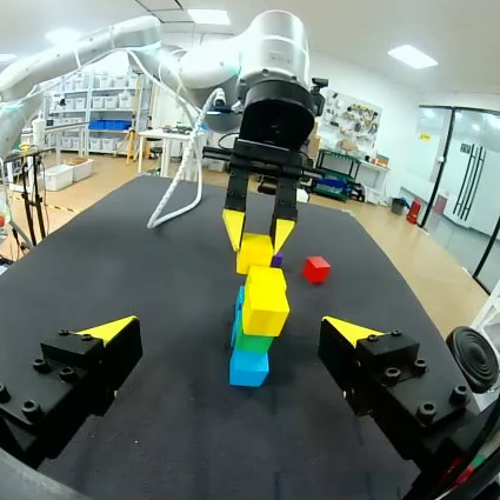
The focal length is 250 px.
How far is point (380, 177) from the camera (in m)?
4.250
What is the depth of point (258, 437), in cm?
15.4
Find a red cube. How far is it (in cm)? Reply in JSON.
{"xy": [317, 268], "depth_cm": 36.3}
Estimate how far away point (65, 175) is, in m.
2.477
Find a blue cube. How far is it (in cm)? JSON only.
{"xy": [248, 366], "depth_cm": 19.3}
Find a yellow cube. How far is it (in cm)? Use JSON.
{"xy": [257, 248], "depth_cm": 23.4}
